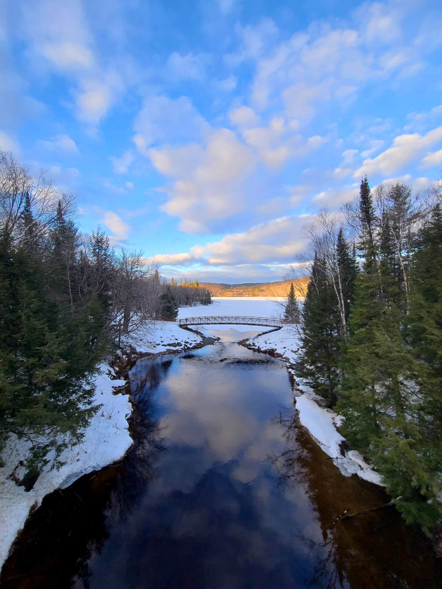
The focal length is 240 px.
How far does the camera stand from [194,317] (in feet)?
155

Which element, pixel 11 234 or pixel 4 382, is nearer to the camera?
pixel 4 382

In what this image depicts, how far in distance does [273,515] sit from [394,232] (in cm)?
2047

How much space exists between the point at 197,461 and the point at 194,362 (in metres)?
16.1

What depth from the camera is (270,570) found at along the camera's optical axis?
6406 mm

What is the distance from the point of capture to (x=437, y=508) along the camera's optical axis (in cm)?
616

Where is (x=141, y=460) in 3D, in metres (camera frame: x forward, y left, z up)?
(10.80, 3.49, -7.30)

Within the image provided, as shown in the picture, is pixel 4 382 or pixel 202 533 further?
pixel 202 533

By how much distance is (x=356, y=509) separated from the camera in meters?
8.05

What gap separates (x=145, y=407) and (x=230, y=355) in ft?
49.0

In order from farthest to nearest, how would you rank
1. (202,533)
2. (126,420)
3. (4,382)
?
1. (126,420)
2. (202,533)
3. (4,382)

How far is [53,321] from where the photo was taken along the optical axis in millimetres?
9133

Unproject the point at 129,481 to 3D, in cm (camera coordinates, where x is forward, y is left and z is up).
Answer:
(954, 357, -729)

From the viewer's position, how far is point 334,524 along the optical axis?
766 cm

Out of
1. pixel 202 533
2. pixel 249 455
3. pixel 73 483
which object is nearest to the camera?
pixel 202 533

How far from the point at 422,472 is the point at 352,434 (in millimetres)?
4840

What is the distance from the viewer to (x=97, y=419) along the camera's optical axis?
12727 mm

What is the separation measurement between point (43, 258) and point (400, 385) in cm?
1817

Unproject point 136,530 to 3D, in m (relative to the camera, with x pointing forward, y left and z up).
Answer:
(7.51, 2.60, -7.24)

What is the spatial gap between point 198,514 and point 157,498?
163cm

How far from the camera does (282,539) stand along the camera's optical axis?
730cm

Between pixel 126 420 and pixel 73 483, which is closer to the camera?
pixel 73 483

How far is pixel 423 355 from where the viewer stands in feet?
24.2
